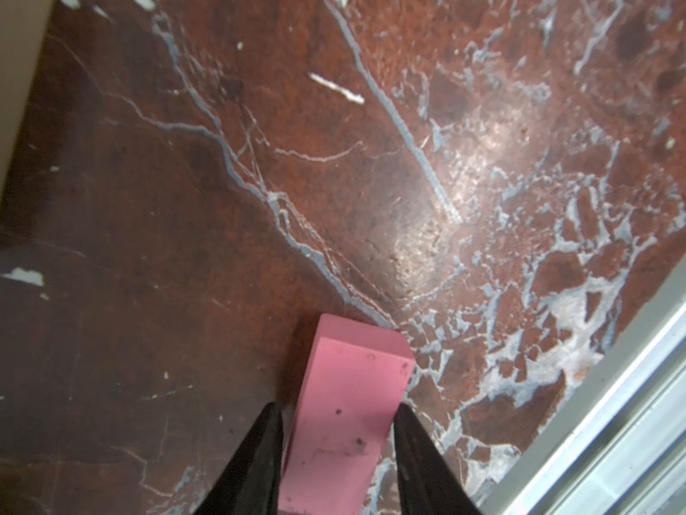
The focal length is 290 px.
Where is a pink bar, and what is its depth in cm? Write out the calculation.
Location: (362, 360)
Edges: (296, 410), (387, 434)
Size in the image = √((387 - 296)² + (434 - 410)²) = 94 px
True size ≈ 2.9 cm
Distance from the camera = focal length · true size / size in the image = 290 · 2.9 / 94 = 8.9 cm
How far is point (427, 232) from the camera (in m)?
0.089
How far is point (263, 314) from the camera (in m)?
0.093
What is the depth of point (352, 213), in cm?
8.7
